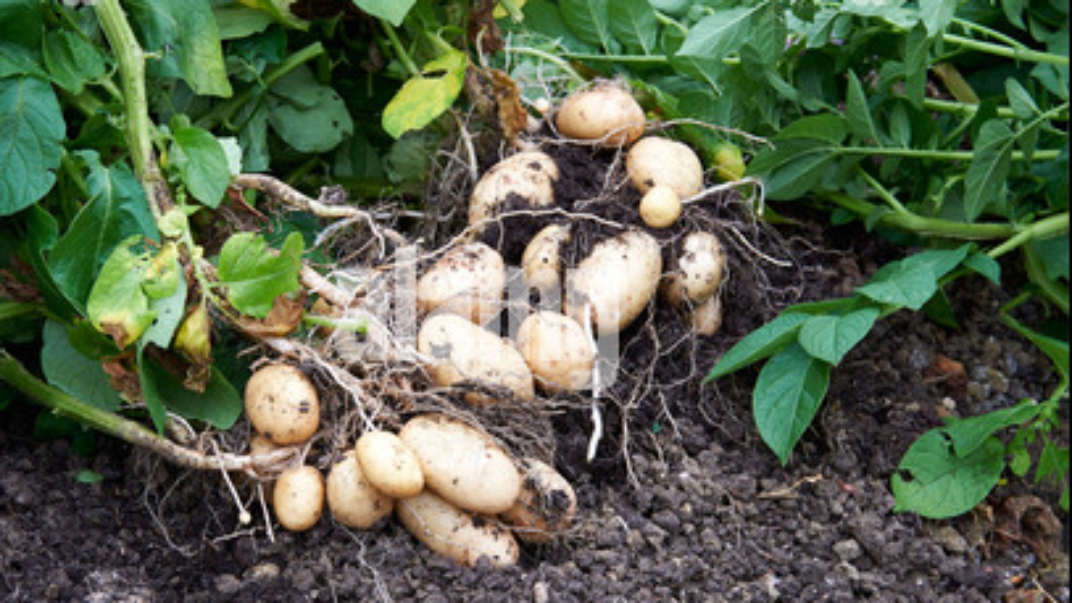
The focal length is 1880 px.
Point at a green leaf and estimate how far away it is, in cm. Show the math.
Position in the image: (98, 227)
Edges: (64, 293), (130, 172)
Span in the image = √((130 - 64)² + (293 - 172)²) = 138 px
Real span ≈ 8.5 cm
Distance = focal length · real span / span in the image = 1880 · 8.5 / 138 = 115.8 cm
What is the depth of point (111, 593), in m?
1.11
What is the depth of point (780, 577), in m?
1.18
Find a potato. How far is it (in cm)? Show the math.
Position in the image: (456, 530)
Edges: (399, 506), (517, 556)
Span in the image = √((517 - 399)² + (556 - 506)²) = 128 px
Real span ≈ 8.1 cm
Distance = focal length · real span / span in the image = 1880 · 8.1 / 128 = 119.0 cm
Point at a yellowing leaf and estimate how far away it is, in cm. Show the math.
Position in the image: (425, 96)
Edges: (388, 132), (464, 56)
Span in the image = √((464 - 388)² + (132 - 56)²) = 107 px
Real span ≈ 7.5 cm
Distance = focal length · real span / span in the image = 1880 · 7.5 / 107 = 131.8 cm
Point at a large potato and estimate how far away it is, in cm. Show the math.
Position in the image: (462, 464)
Edges: (406, 422), (514, 501)
Span in the image = √((514 - 406)² + (501 - 422)²) = 134 px
Real span ≈ 8.4 cm
Distance = focal length · real span / span in the image = 1880 · 8.4 / 134 = 117.9 cm
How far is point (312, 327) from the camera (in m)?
1.23
